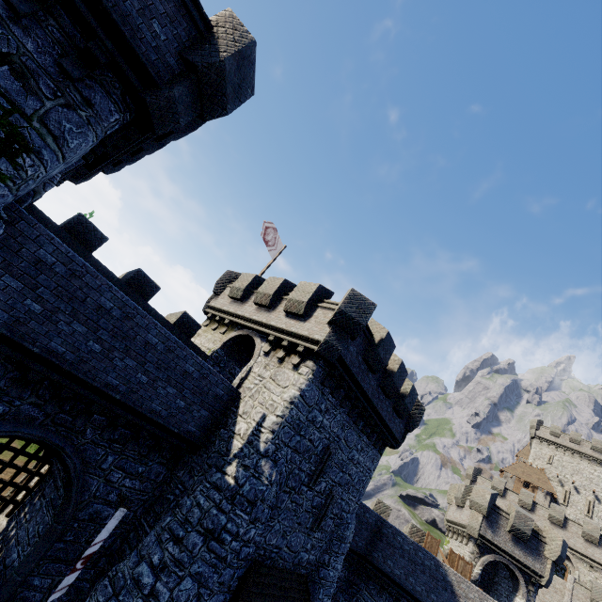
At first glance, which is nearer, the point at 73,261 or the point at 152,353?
the point at 73,261

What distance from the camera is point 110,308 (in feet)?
30.4

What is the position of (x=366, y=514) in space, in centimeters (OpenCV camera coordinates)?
(437, 1431, 2012)

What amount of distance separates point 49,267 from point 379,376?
13.8 meters

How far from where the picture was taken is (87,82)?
594 centimetres

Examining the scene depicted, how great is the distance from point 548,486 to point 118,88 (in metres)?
65.7

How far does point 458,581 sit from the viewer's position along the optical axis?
63.1ft

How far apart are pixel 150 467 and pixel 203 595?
176 inches

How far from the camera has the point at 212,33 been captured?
22.9 ft

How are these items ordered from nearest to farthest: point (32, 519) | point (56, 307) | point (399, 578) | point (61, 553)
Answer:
point (56, 307) < point (61, 553) < point (32, 519) < point (399, 578)

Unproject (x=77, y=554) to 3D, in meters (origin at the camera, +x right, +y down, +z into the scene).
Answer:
(-7.49, 8.49, 10.09)

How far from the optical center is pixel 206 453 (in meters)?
12.0

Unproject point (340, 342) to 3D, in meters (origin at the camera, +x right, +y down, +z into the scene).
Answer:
(1.66, 1.74, 12.48)

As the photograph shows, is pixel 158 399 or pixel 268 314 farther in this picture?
pixel 268 314

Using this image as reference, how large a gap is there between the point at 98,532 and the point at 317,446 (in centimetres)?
841

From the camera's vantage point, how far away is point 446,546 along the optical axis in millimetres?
26984

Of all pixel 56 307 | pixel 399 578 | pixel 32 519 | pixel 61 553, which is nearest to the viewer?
pixel 56 307

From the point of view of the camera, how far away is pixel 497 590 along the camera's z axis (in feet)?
80.6

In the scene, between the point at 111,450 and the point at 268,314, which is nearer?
the point at 111,450

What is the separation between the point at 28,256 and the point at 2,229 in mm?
1825

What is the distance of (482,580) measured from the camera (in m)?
25.6

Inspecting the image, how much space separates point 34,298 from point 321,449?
1176cm

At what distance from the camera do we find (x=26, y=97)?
5.39 m
